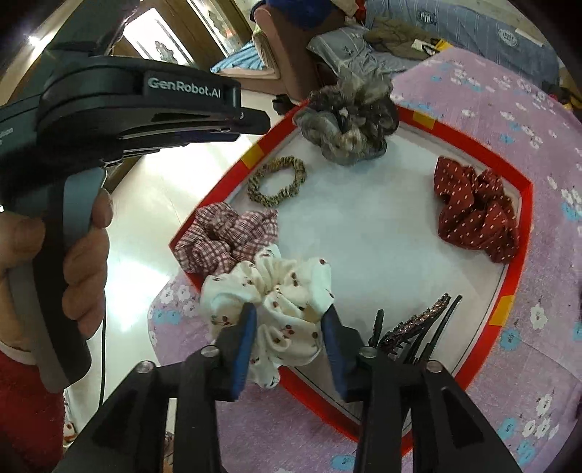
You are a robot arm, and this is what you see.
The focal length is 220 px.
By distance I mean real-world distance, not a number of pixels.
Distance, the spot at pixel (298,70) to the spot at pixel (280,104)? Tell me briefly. About 0.321 m, straight-line.
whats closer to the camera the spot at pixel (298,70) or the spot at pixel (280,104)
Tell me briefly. The spot at pixel (298,70), by the look of it.
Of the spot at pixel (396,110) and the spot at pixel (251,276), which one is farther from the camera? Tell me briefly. The spot at pixel (396,110), it's more distant.
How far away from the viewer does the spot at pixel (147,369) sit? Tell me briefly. Looks like 0.063 m.
